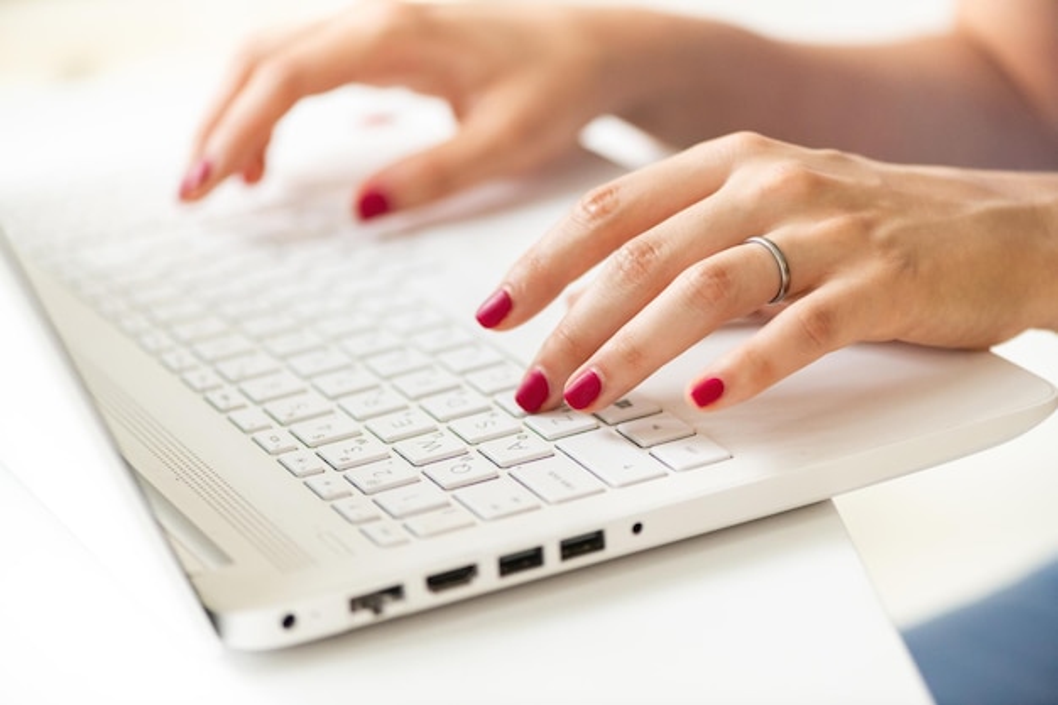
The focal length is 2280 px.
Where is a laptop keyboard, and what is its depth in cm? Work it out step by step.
Position in the image: (360, 376)
Edge pixels: (41, 244), (715, 462)
Apparent size = √((715 − 41)² + (462 − 244)²) = 708 px
Real size ≈ 22.4 cm
Depth = focal length × real size ÷ apparent size = 2280 × 22.4 ÷ 708 = 72.1 cm
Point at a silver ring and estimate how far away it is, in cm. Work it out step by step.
Position in the image: (779, 262)
Edge pixels: (761, 235), (785, 296)
Apparent size = √((785 − 761)² + (296 − 235)²) = 66 px
Real size ≈ 2.0 cm
Depth = focal length × real size ÷ apparent size = 2280 × 2.0 ÷ 66 = 69.1 cm
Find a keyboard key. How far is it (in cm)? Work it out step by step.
Position in the image: (612, 459)
Edge pixels: (558, 442), (665, 475)
Apparent size = √((665 − 558)² + (475 − 442)²) = 112 px
Real size ≈ 3.2 cm
Depth = focal length × real size ÷ apparent size = 2280 × 3.2 ÷ 112 = 65.1 cm
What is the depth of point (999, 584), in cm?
70.7
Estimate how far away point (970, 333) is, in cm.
71.1
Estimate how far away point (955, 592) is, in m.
0.700
